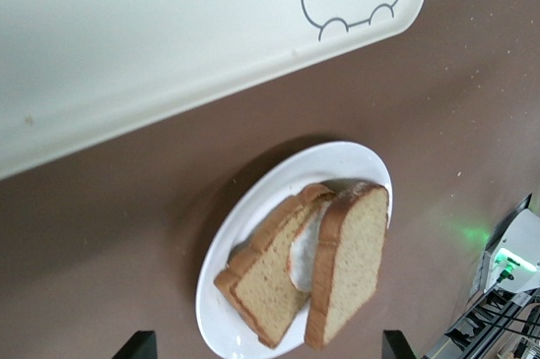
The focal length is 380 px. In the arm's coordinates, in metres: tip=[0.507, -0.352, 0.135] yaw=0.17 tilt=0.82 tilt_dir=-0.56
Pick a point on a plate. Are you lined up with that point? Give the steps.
Plate: pixel (332, 160)
Spot straight below the gripper: (149, 200)
Gap right in the image ≈ 0.147 m
Gap up in the image ≈ -0.015 m, after correcting for the viewing angle (in raw pixels, the point is above the landing spot)
Image right, in the arm's axes = (cos(yaw), sin(yaw)) = (cos(0.17), sin(0.17)) = (0.986, 0.169)
Image up, in the arm's axes = (-sin(yaw), cos(yaw)) = (-0.169, 0.986)
Move = gap right × image right + gap up × image up = 0.147 × (0.986, 0.169) + (-0.015) × (-0.169, 0.986) = (0.147, 0.010) m
Goal = tip + move = (0.507, -0.352) + (0.147, 0.010) = (0.654, -0.342) m
Distance to move = √(0.147² + 0.010²) = 0.147 m
Lined up (within 0.02 m)? 0.147 ≥ 0.02, so no
